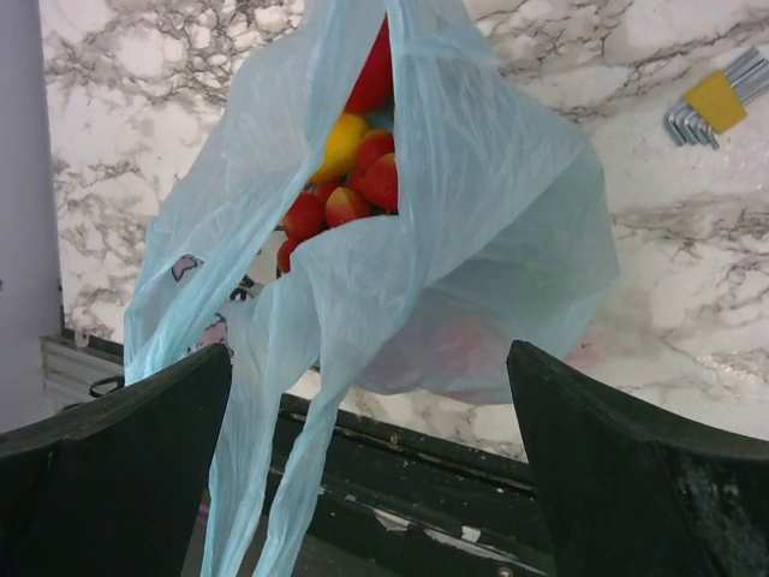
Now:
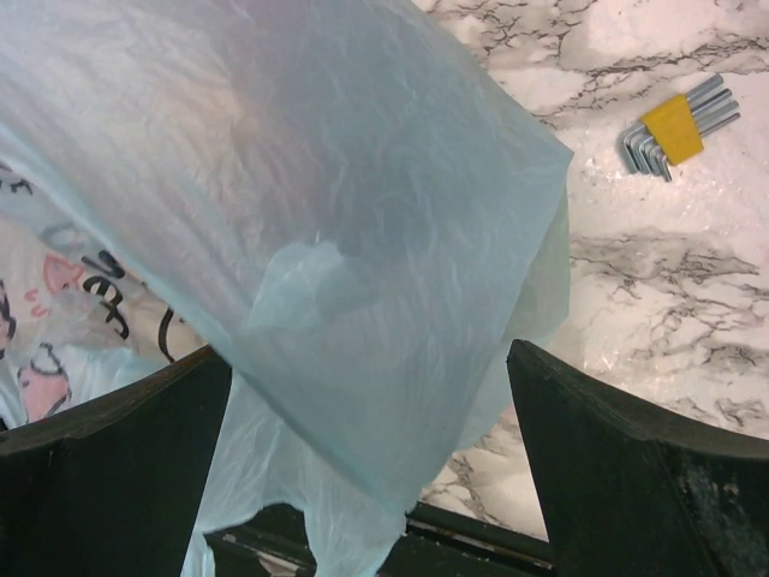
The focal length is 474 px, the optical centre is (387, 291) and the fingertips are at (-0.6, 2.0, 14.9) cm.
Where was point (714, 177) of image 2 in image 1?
[762, 138]
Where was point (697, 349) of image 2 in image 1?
[764, 300]
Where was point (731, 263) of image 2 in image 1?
out of view
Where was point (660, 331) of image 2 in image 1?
[724, 286]
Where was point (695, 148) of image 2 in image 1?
[738, 116]
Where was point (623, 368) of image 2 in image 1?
[691, 324]
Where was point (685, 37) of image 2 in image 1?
[719, 20]
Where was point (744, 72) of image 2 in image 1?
out of view
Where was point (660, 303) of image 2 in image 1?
[721, 260]
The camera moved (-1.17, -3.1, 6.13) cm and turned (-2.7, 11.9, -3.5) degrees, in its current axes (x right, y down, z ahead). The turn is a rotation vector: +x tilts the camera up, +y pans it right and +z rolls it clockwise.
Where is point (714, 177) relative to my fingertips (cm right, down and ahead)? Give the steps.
Same point in image 1: (762, 138)
Lens distortion: small
Without the rotation = (762, 138) rotated by (2.7, -11.9, 3.5) degrees = (635, 152)
Parallax in x = 635 − 714 = -79 px
Pixels from centre = 635 − 387 = 248 px
Depth = (focal length × move right − pixels from centre × move ahead) / parallax = (474 × (-1.17) − 248 × 6.13) / (-79) = (-554.58 − 1520.24) / (-79) = -2074.82 / (-79) = 26.3 cm
Right of the camera ≈ 18.4 cm
Down from the camera ≈ -6.4 cm
Offset = (right, down, depth) − fingertips = (18.4, -6.4, 26.3) − (-0.6, 2.0, 14.9) = (19.0, -8.4, 11.4) cm
Between the fingers? no
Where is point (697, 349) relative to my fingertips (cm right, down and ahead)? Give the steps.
Same point in image 1: (764, 300)
Lens distortion: small
Without the rotation = (764, 300) rotated by (2.7, -11.9, 3.5) degrees = (624, 295)
Parallax in x = 624 − 697 = -73 px
Pixels from centre = 624 − 387 = 237 px
Depth = (focal length × move right − pixels from centre × move ahead) / parallax = (474 × (-1.17) − 237 × 6.13) / (-73) = (-554.58 − 1452.81) / (-73) = -2007.39 / (-73) = 27.5 cm
Right of the camera ≈ 18.3 cm
Down from the camera ≈ 3.4 cm
Offset = (right, down, depth) − fingertips = (18.3, 3.4, 27.5) − (-0.6, 2.0, 14.9) = (18.9, 1.4, 12.6) cm
Between the fingers? no
